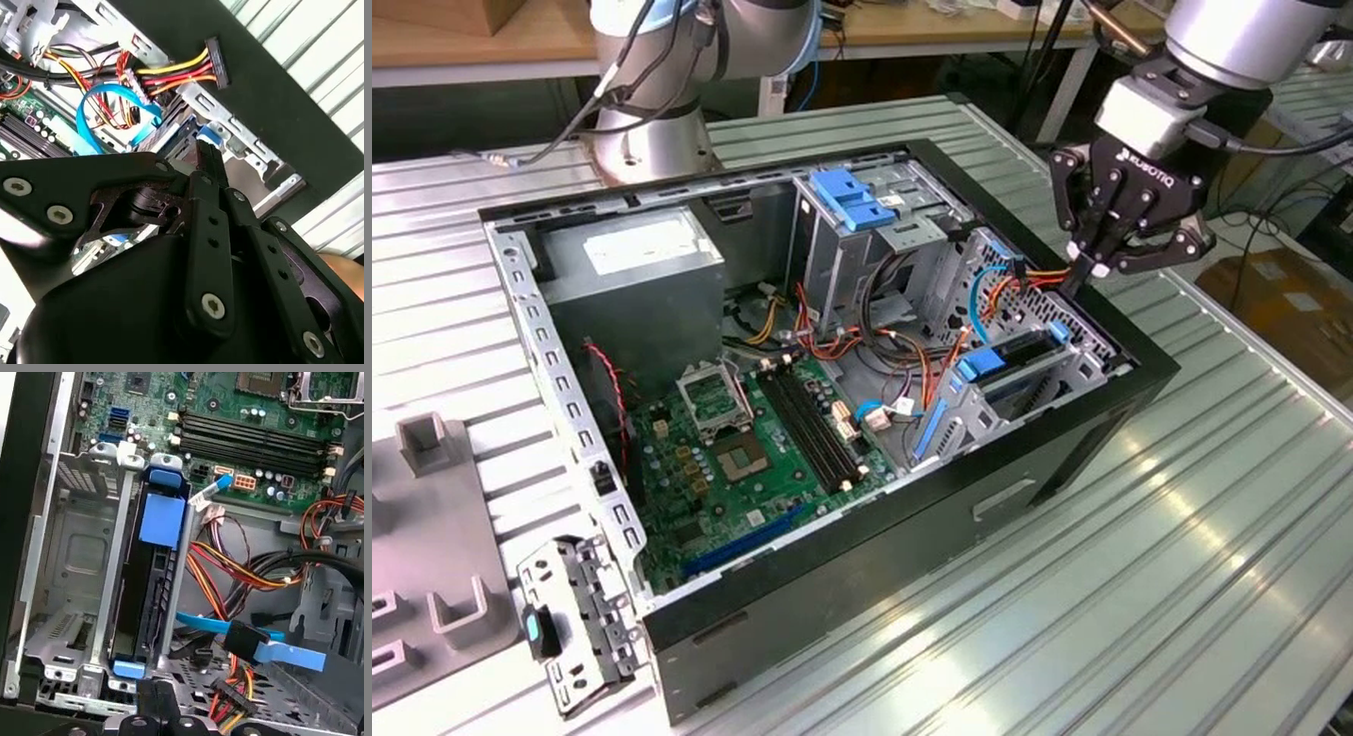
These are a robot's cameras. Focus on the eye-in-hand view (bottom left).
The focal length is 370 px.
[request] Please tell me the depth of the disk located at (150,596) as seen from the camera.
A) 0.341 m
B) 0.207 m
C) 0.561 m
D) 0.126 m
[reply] B) 0.207 m
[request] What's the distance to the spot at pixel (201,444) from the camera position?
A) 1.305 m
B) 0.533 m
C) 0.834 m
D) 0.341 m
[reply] D) 0.341 m
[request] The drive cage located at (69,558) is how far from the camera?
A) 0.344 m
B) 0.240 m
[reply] A) 0.344 m
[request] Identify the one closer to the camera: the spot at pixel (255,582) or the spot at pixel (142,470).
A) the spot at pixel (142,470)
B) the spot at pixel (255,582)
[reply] A) the spot at pixel (142,470)
